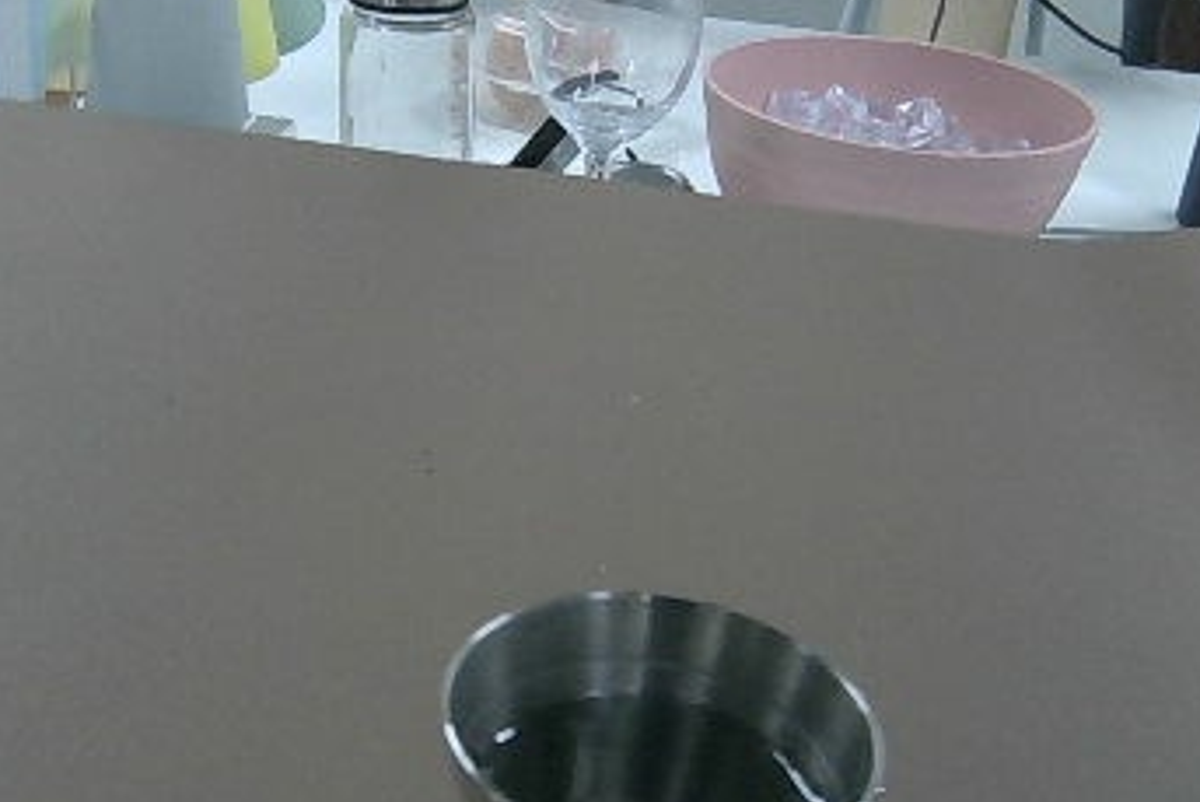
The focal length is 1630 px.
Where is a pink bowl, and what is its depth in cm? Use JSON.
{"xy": [774, 159], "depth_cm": 75.6}
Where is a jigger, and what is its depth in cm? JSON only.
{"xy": [666, 761], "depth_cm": 19.2}
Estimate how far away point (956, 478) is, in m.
0.460
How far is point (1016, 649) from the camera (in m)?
0.390
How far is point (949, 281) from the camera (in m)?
0.583
